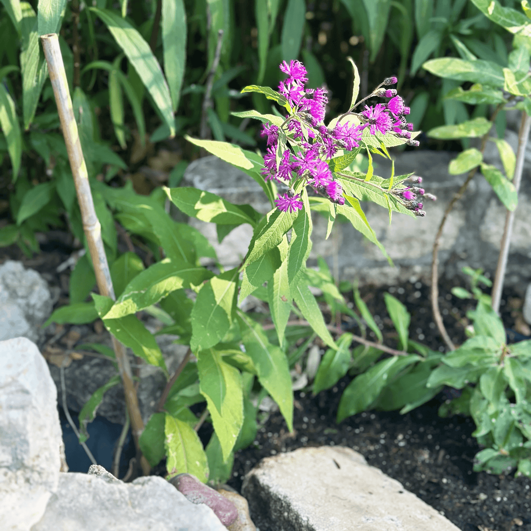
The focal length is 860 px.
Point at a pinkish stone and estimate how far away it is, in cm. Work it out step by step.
Position in the image: (205, 497)
Edges: (175, 476), (236, 517)
Apparent size = √((236 - 175)² + (517 - 476)²) = 73 px
True size ≈ 8.3 cm
Distance = focal length × true size / apparent size = 860 × 8.3 / 73 = 97.8 cm
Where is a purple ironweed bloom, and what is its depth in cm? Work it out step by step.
Position in the image: (377, 118)
Edges: (366, 105), (385, 132)
Apparent size = √((385 - 366)² + (132 - 105)²) = 33 px
True size ≈ 3.2 cm
Distance = focal length × true size / apparent size = 860 × 3.2 / 33 = 83.4 cm
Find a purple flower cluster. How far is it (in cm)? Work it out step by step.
Position in the image: (323, 137)
Edges: (262, 169), (398, 95)
Apparent size = √((398 - 262)² + (169 - 95)²) = 155 px
True size ≈ 14.7 cm
Distance = focal length × true size / apparent size = 860 × 14.7 / 155 = 81.6 cm
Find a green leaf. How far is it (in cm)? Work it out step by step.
Position in the image: (140, 61)
Edges: (108, 9), (174, 133)
Apparent size = √((174 - 108)² + (133 - 9)²) = 140 px
True size ≈ 18.4 cm
Distance = focal length × true size / apparent size = 860 × 18.4 / 140 = 113.0 cm
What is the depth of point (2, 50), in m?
1.281
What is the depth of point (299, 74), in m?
0.810
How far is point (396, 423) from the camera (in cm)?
125.8
